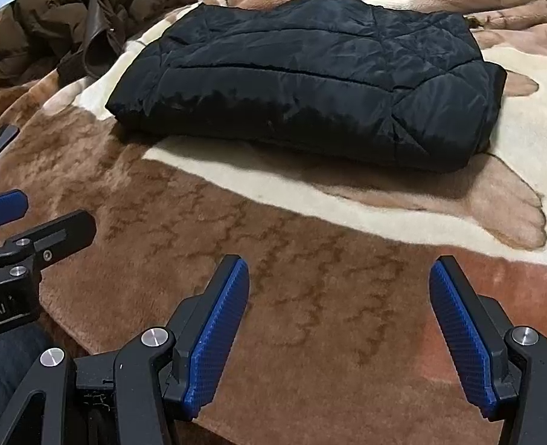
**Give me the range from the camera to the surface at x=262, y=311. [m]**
Looks like 0.321m.

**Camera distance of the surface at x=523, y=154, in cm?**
I'd estimate 37.8cm.

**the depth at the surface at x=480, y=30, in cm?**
It's about 54.2cm away.

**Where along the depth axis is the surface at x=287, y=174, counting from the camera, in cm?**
Roughly 43.0cm from the viewpoint.

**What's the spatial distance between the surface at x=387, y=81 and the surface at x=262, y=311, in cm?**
It's about 26.4cm.

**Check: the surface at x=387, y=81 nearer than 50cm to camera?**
Yes.

